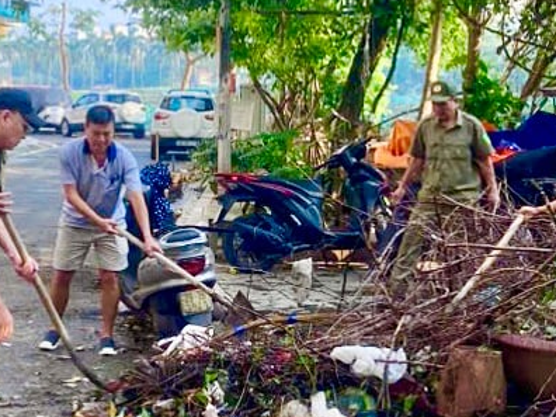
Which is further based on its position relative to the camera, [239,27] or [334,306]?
[239,27]

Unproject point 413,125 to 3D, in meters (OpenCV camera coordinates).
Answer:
(1.61, -0.98, 14.69)

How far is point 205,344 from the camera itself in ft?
22.2

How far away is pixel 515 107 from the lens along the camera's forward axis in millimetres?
16157

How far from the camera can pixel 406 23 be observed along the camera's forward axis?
14823 millimetres

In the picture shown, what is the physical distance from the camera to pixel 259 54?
16284 mm

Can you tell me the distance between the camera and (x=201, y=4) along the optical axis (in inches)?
539

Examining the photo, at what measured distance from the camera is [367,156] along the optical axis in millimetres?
13342

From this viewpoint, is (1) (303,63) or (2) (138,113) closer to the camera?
(1) (303,63)

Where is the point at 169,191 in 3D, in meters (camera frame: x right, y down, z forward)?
(-1.23, -0.19, 13.95)

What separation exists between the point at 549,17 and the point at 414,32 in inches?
86.1

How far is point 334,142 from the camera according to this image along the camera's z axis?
15.6 m

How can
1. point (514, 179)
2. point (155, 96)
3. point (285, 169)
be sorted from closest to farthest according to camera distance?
point (514, 179) → point (285, 169) → point (155, 96)

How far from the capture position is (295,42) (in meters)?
16.2

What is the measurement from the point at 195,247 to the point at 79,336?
1.15 meters

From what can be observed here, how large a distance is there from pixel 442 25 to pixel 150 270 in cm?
1126

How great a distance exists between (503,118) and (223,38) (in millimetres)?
4188

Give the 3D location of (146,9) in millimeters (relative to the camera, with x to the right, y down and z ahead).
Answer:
(-1743, -2646, 16446)

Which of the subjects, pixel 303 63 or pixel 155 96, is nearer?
pixel 303 63

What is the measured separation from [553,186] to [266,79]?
8.15 metres

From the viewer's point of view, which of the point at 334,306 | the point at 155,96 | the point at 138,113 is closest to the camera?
the point at 334,306

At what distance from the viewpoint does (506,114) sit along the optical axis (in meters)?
16.0

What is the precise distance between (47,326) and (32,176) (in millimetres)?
14328
